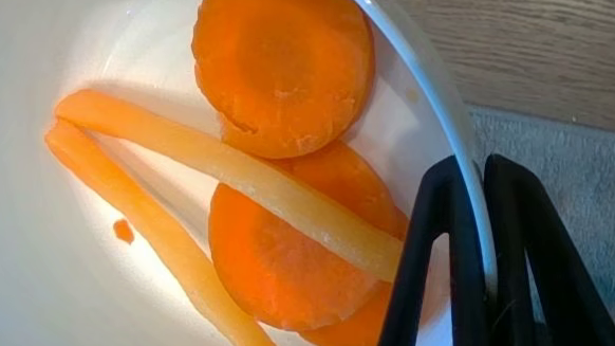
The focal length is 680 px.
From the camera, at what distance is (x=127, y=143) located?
163mm

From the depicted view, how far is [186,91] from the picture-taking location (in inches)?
6.23

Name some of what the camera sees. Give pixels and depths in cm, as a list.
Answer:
- scraps (254, 188): 13.9 cm
- dish (12, 240): 16.1 cm

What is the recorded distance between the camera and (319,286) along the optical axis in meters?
0.142

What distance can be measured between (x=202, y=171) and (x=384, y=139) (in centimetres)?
3.8

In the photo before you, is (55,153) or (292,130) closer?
(292,130)

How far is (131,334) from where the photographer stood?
16.9 centimetres

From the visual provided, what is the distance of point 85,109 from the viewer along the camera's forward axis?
15.8 centimetres

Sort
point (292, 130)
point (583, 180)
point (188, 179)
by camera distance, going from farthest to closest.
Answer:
1. point (583, 180)
2. point (188, 179)
3. point (292, 130)

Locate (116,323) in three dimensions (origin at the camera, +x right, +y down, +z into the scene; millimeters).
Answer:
(-44, 36, 169)

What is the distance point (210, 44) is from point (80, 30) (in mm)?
33

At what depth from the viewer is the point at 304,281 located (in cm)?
14.3

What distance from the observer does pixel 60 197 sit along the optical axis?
169 millimetres

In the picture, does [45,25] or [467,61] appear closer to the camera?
[45,25]

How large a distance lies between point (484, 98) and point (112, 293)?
62.2 centimetres

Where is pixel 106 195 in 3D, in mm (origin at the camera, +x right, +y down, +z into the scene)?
(-44, 5, 161)

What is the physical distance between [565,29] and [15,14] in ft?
2.127

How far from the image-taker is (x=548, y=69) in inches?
27.72
